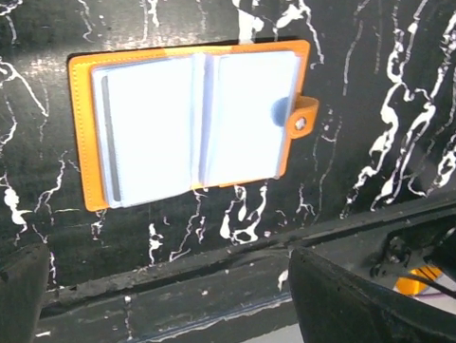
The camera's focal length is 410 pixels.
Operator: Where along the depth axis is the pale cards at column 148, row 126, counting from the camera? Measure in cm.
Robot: 25.7
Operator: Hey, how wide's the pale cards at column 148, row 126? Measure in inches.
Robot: 2.6
